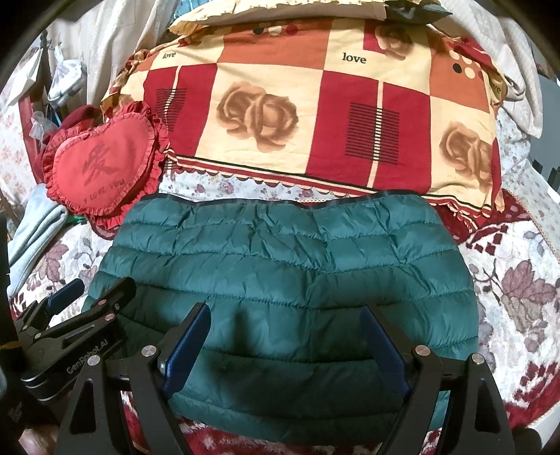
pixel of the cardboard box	cardboard box not found
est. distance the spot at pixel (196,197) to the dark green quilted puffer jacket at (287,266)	41.2 cm
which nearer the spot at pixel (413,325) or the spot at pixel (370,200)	the spot at pixel (413,325)
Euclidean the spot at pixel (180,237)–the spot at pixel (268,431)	20.8 cm
